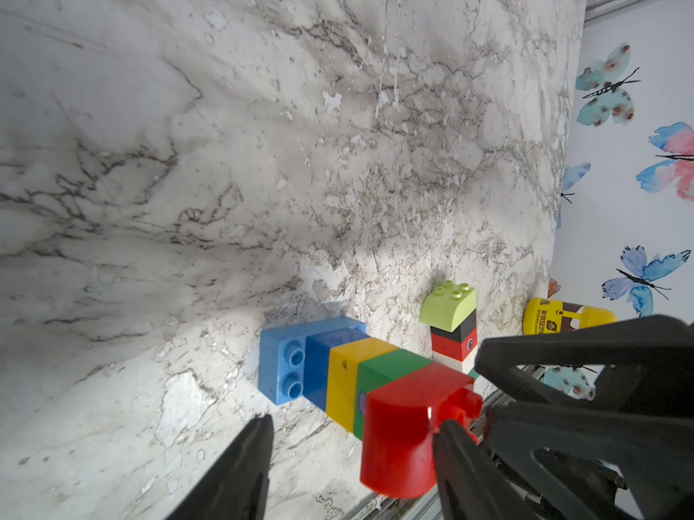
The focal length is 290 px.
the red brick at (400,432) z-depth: 9.5cm.
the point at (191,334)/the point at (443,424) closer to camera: The point at (443,424).
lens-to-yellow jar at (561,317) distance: 46.3cm.
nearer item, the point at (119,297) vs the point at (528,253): The point at (119,297).
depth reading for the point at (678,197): 53.4cm.
